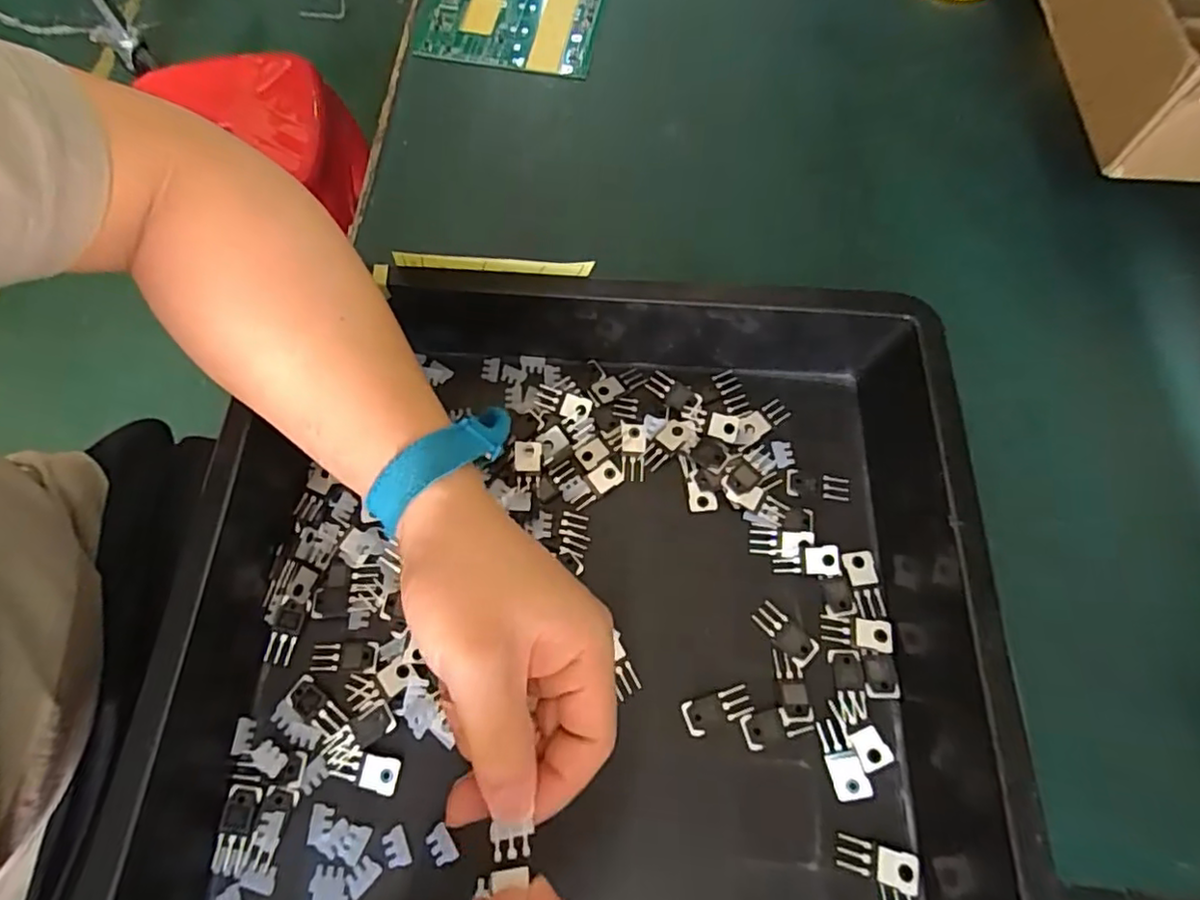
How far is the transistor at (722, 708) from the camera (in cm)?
31.9
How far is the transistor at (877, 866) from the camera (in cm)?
29.0
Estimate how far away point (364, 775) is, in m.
0.31
